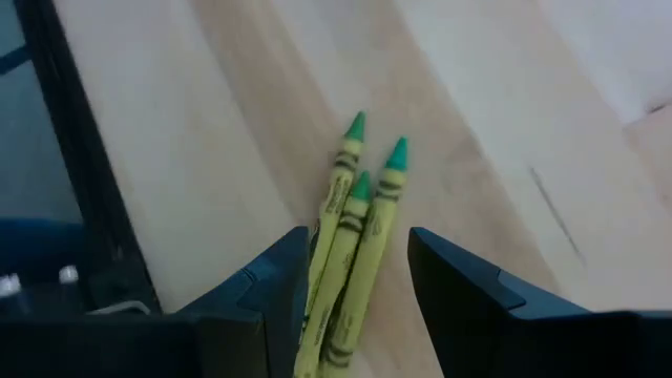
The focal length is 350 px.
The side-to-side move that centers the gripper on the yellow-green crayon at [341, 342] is 0.8 cm to the left.
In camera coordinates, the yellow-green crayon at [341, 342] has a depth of 11.3 cm.
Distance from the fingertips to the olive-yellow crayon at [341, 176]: 2.7 cm.
